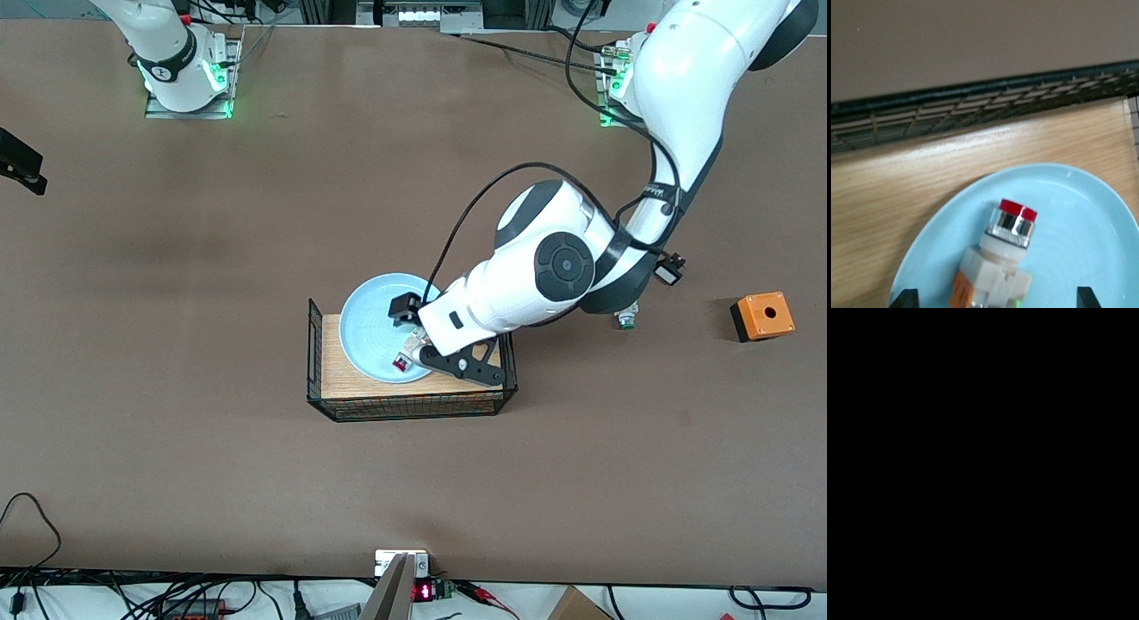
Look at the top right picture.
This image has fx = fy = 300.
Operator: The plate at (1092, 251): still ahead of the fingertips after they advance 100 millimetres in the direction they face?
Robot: no
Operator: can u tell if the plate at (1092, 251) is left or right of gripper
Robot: It's right for the plate at (1092, 251).
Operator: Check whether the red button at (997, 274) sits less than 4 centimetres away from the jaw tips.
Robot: yes
